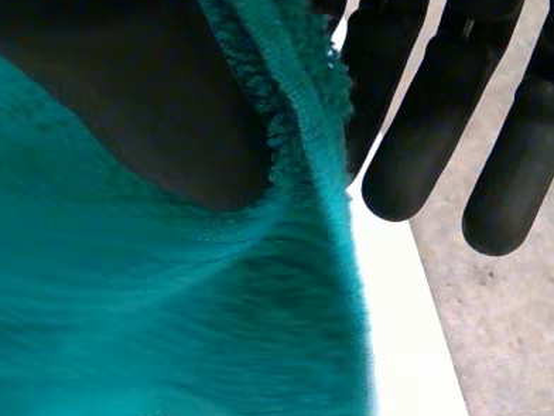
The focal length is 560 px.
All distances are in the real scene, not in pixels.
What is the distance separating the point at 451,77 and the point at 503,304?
1.795 feet

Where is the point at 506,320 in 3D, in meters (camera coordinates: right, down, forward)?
(0.262, 0.128, 0.610)

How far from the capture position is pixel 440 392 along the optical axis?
23.05 inches

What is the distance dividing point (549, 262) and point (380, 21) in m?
0.537

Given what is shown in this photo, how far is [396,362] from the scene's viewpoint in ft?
1.730

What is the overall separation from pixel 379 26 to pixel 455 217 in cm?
55.2

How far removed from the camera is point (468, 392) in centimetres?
63.1

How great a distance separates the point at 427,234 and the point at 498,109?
0.549 feet

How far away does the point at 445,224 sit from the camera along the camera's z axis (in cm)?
66.0

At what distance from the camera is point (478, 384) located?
2.050ft

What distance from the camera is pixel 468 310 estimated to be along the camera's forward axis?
637 mm

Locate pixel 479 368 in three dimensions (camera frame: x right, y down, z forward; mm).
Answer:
(237, 188, 625)

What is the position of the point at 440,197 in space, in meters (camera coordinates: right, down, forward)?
(0.198, -0.013, 0.664)

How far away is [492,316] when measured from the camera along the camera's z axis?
621 millimetres

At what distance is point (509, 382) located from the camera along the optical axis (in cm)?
60.4

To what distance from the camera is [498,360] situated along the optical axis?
61.3 centimetres
